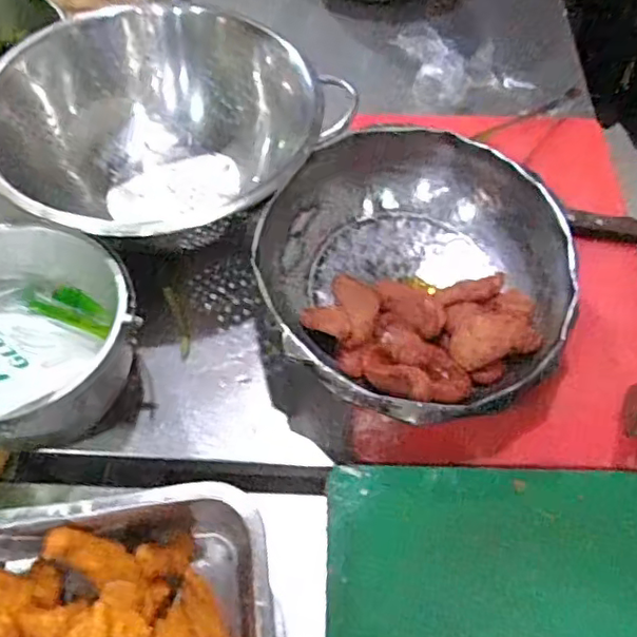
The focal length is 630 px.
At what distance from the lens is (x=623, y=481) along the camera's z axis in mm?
513

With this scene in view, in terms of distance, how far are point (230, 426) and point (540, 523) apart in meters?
0.275

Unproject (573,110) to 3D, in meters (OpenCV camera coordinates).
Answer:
(0.328, -0.268, 0.812)

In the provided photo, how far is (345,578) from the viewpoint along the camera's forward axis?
1.527 ft

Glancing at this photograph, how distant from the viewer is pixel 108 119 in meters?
0.713

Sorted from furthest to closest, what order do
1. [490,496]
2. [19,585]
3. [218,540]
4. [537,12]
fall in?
1. [537,12]
2. [490,496]
3. [218,540]
4. [19,585]

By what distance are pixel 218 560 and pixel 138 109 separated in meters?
0.515

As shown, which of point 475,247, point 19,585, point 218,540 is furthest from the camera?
point 475,247

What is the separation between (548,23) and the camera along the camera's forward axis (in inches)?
42.66

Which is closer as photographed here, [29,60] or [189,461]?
[189,461]

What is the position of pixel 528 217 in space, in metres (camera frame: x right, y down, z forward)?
(0.202, -0.097, 0.605)

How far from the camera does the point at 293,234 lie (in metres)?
0.620

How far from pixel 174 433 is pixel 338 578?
200 mm

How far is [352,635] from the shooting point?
44.5 centimetres

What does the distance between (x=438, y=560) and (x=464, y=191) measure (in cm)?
35.5

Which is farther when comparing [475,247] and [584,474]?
[475,247]

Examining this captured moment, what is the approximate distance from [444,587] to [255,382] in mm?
249

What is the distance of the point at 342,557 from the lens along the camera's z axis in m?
0.476

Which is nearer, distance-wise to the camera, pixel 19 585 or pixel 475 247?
pixel 19 585

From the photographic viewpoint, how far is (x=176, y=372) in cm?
61.7

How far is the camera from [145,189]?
2.469 feet

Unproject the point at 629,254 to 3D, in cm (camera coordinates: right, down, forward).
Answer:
(32.5, -6.7, 65.9)

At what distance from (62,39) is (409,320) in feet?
1.501
